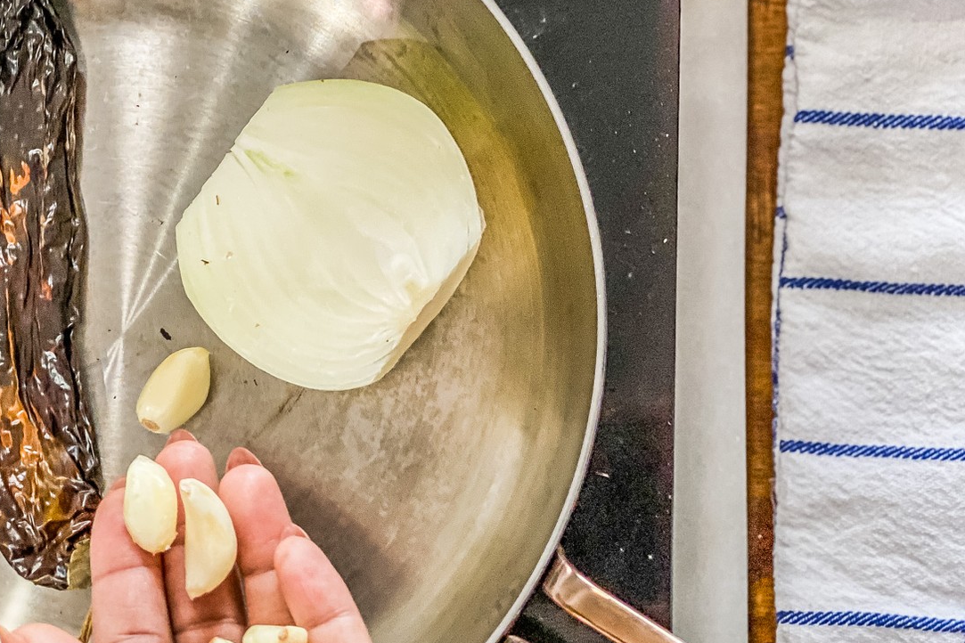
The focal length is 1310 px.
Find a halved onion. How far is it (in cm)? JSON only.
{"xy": [331, 231], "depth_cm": 38.2}
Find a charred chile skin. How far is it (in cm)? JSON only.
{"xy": [17, 285], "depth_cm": 38.4}
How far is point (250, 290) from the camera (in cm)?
38.3
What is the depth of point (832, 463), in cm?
36.8
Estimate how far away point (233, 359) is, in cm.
38.9
